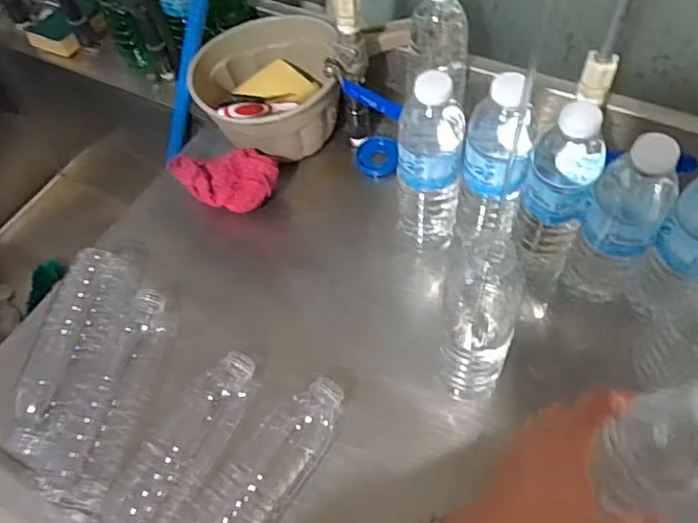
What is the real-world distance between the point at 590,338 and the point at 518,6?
0.40 meters

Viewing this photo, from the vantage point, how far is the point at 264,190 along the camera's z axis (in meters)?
0.67

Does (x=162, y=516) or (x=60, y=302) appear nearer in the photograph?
(x=162, y=516)

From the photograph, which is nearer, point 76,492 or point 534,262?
point 76,492

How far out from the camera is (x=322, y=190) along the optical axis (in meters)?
0.74

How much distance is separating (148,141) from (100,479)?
954mm

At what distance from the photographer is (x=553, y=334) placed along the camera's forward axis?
1.933 feet

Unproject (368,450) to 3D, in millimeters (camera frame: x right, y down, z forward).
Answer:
(18, 175, 547)

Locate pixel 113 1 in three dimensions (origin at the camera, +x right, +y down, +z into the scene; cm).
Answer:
(-29.8, -33.0, 75.2)

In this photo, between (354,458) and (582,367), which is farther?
(582,367)

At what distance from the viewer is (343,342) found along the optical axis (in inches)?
29.11

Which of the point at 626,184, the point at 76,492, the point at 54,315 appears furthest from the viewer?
the point at 54,315

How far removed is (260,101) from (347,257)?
0.22m

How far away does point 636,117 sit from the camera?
0.60 metres

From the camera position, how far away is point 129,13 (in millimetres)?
771

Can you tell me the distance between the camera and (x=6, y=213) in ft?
4.25

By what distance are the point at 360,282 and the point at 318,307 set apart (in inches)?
2.96

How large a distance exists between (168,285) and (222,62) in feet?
0.93

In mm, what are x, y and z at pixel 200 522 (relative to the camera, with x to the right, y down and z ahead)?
(-120, 212, 481)

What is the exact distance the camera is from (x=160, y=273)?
0.70m

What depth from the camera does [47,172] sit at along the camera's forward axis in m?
1.39

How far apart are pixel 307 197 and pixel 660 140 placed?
1.368 feet

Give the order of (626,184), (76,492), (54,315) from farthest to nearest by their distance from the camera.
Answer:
(54,315) > (76,492) > (626,184)
